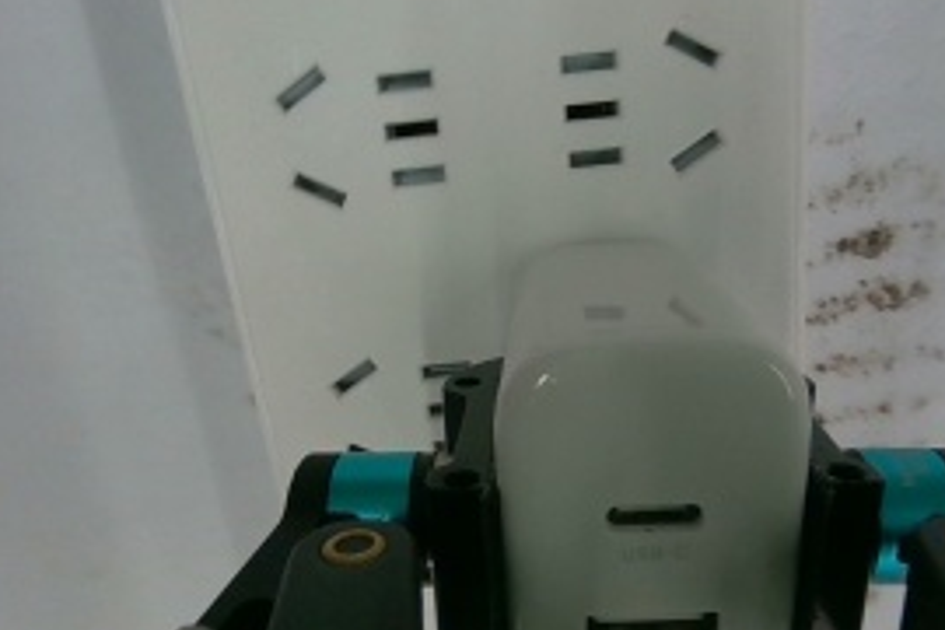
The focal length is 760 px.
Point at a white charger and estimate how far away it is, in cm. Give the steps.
Position in the image: (652, 404)
Endpoints: (505, 509), (799, 509)
Apparent size = 799 - 505 = 294 px
Physical size: about 3.0 cm
Distance from the camera = focal length * physical size / apparent size = 760 * 3.0 / 294 = 7.8 cm
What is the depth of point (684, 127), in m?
0.106
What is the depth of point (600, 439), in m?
0.073
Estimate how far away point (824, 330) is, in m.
0.147
